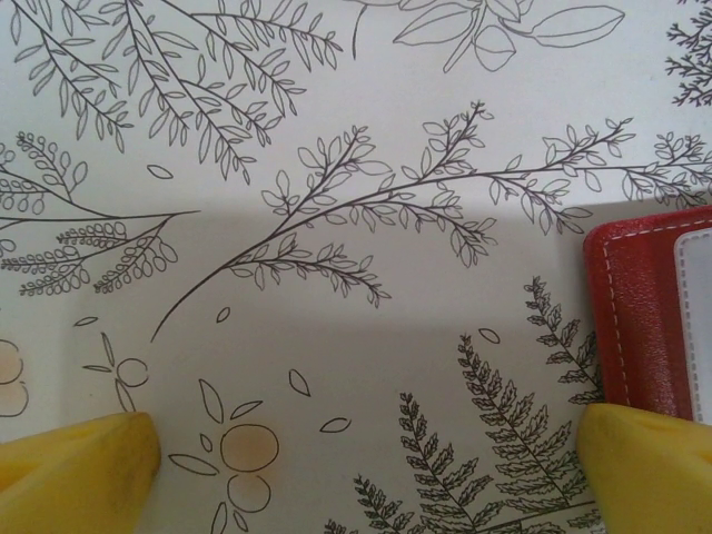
- Give me the range from the camera to the spot at 284,87.
A: 168 mm
B: 94 mm
C: 52 mm
- B
- Please tell me the depth of the spot at 127,111 as seen from the camera.
A: 54 mm
B: 163 mm
C: 31 mm
D: 93 mm
- D
- What is the direct line distance between the spot at 269,33 and the spot at 484,429?
A: 65 mm
B: 99 mm
- B
- How far from the camera would you say the spot at 269,33 is?
A: 93 mm
B: 44 mm
- A
- Taking depth into account, what's the distance between the spot at 419,464 and the spot at 284,87?
A: 88 mm
B: 43 mm
- A
- Give me the depth of the spot at 526,292.
A: 58 mm
B: 95 mm
- B
- What's the distance to the spot at 545,88 from the camera position?
A: 94 mm
B: 155 mm
- A
